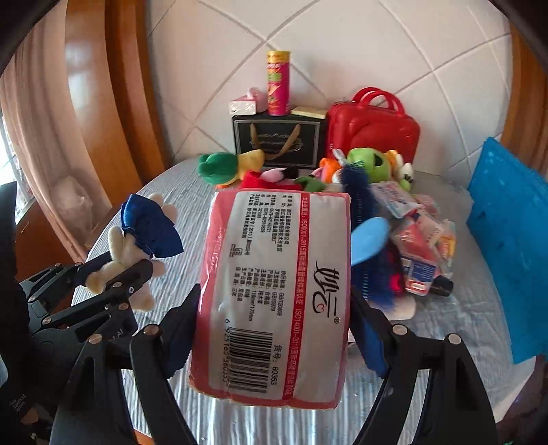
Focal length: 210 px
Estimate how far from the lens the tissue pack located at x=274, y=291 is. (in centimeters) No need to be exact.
9

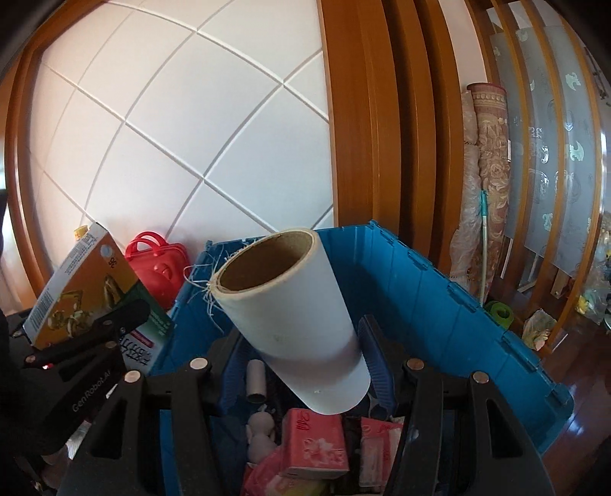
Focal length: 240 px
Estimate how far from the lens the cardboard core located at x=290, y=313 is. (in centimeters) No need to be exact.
8

